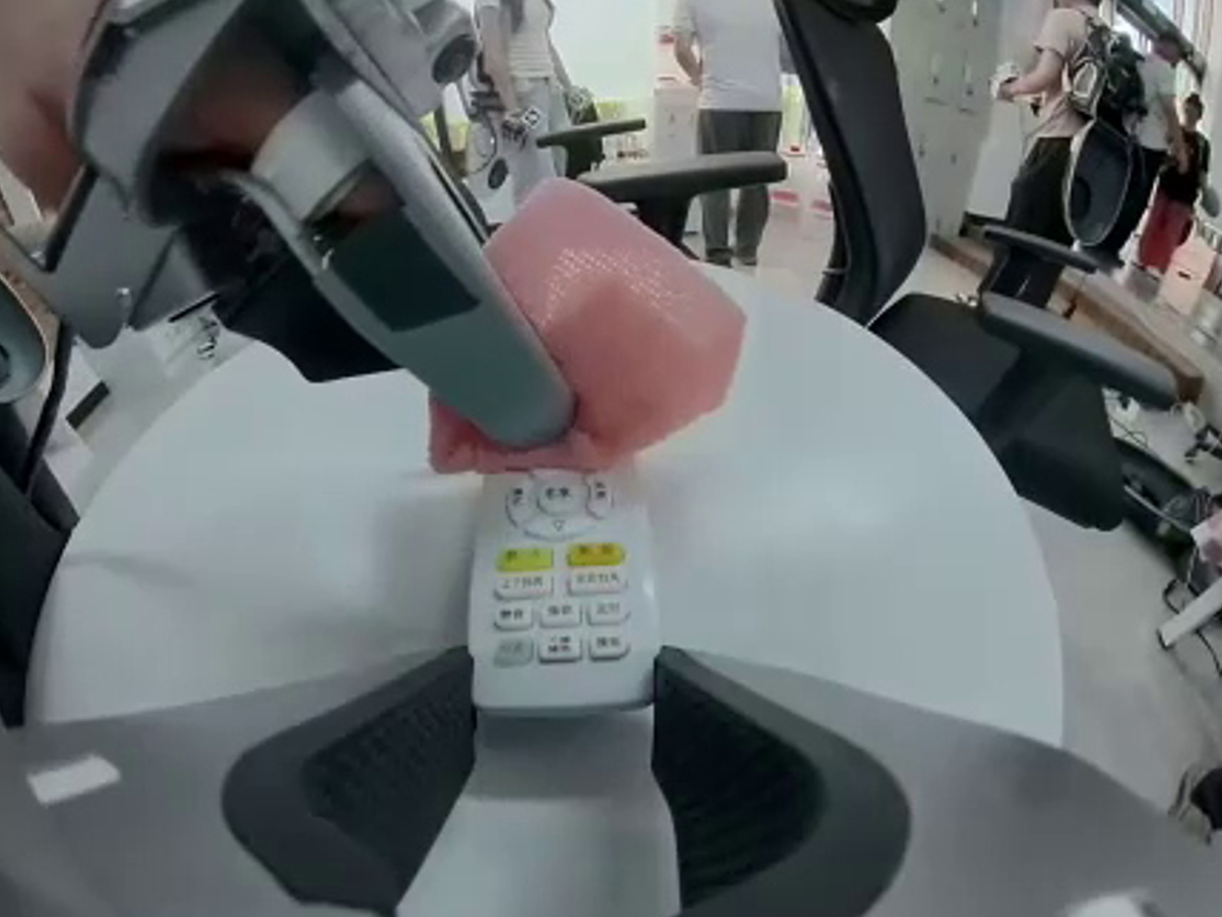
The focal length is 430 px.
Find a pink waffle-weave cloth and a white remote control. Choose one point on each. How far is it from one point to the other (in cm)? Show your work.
Pink waffle-weave cloth: at (618, 358), depth ≈ 11.3 cm
White remote control: at (558, 598), depth ≈ 10.4 cm
Difference in the image plane ≈ 6.3 cm
Depth difference = 11.3 - 10.4 = 0.9 cm
Distance = sqrt(difference in the image plane^2 + depth difference^2) = sqrt(6.3^2 + 0.9^2) = 6.4 cm
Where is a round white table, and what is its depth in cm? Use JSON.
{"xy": [860, 509], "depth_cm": 15.8}
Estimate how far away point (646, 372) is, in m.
0.11
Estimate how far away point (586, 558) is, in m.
0.11
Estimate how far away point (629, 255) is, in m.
0.11
